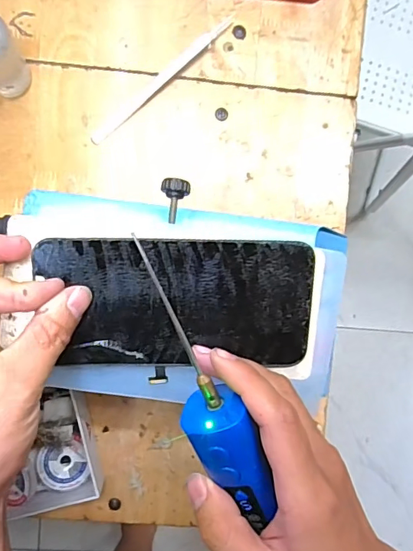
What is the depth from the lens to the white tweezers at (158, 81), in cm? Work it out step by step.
Edge pixels: (91, 142), (232, 18)
Real size across the line of sight ≈ 16.3 cm
Size in the image = √((232 - 91)² + (142 - 18)²) = 188 px
Focal length ≈ 470 px
Depth = focal length × real size / size in the image = 470 × 16.3 / 188 = 40.8 cm
